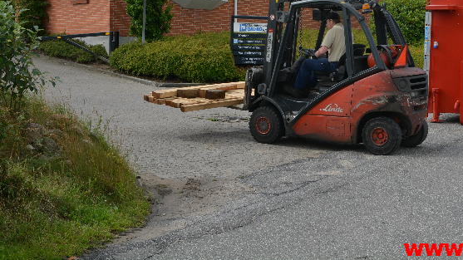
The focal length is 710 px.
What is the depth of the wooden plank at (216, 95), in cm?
1079.7
